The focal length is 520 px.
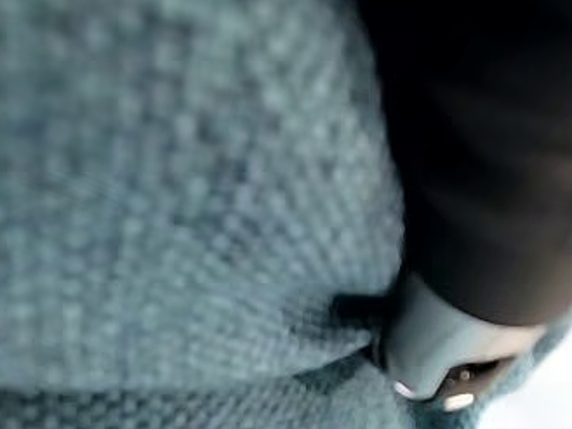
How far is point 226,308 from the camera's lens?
2.69 inches

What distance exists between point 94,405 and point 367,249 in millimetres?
40

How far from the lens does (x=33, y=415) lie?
6.5cm

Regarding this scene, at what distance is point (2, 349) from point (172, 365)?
0.061 feet

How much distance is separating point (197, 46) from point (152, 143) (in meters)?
0.011

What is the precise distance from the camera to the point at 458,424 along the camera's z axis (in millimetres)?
112

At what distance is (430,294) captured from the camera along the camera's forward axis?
72mm

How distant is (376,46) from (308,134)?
14 mm

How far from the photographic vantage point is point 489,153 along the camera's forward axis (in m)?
0.060

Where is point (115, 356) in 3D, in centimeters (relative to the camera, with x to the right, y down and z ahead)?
(-2.0, 1.7, 6.6)

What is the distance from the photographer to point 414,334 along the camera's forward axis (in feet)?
0.252

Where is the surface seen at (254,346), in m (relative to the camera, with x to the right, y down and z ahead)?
(-0.004, 0.018, 0.073)

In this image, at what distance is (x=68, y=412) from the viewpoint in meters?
0.067

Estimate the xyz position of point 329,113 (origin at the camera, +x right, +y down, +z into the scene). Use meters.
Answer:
(0.005, -0.012, 0.062)

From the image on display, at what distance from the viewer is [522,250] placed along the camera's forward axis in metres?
0.063

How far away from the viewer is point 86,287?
0.201ft
